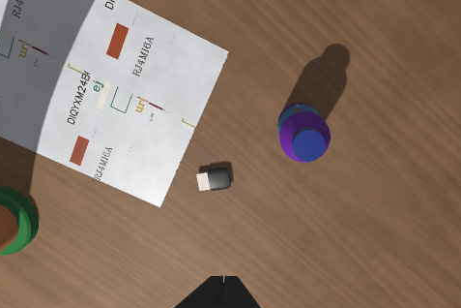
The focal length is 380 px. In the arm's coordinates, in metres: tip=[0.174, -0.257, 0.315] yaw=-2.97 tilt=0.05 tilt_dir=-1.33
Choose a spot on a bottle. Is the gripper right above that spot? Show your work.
Bottle: at (302, 133)
Spot straight below the gripper: (247, 144)
Error right in the picture ≈ 0.055 m
Error up in the picture ≈ 0.036 m
Picture right, in the arm's axes = (cos(yaw), sin(yaw)) = (cos(-2.97), sin(-2.97)) = (-0.985, -0.171)
Picture up, in the arm's axes = (-sin(yaw), cos(yaw)) = (0.171, -0.985)
Move = error right × picture right + error up × picture up = 0.055 × (-0.985, -0.171) + 0.036 × (0.171, -0.985) = (-0.048, -0.045) m
Target = tip + move = (0.174, -0.257) + (-0.048, -0.045) = (0.126, -0.302) m
Length of the move = √((-0.048)² + (-0.045)²) = 0.066 m
Lined up (within 0.02 m)? 0.066 ≥ 0.02, so no
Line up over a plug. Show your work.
Plug: at (214, 179)
Spot straight below the gripper: (247, 144)
Error right in the picture ≈ -0.041 m
Error up in the picture ≈ -0.041 m
Picture right, in the arm's axes = (cos(yaw), sin(yaw)) = (cos(-2.97), sin(-2.97)) = (-0.985, -0.171)
Picture up, in the arm's axes = (-sin(yaw), cos(yaw)) = (0.171, -0.985)
Move = error right × picture right + error up × picture up = -0.041 × (-0.985, -0.171) + (-0.041) × (0.171, -0.985) = (0.033, 0.047) m
Target = tip + move = (0.174, -0.257) + (0.033, 0.047) = (0.207, -0.210) m
Length of the move = √(0.033² + 0.047²) = 0.057 m
Lined up before the move (within 0.02 m)? 0.057 ≥ 0.02, so no
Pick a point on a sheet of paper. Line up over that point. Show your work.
Sheet of paper: at (83, 84)
Spot straight below the gripper: (247, 144)
Error right in the picture ≈ -0.188 m
Error up in the picture ≈ 0.069 m
Picture right, in the arm's axes = (cos(yaw), sin(yaw)) = (cos(-2.97), sin(-2.97)) = (-0.985, -0.171)
Picture up, in the arm's axes = (-sin(yaw), cos(yaw)) = (0.171, -0.985)
Move = error right × picture right + error up × picture up = -0.188 × (-0.985, -0.171) + 0.069 × (0.171, -0.985) = (0.197, -0.036) m
Target = tip + move = (0.174, -0.257) + (0.197, -0.036) = (0.371, -0.293) m
Length of the move = √(0.197² + (-0.036)²) = 0.200 m
Lined up before the move (within 0.02 m)? 0.200 ≥ 0.02, so no
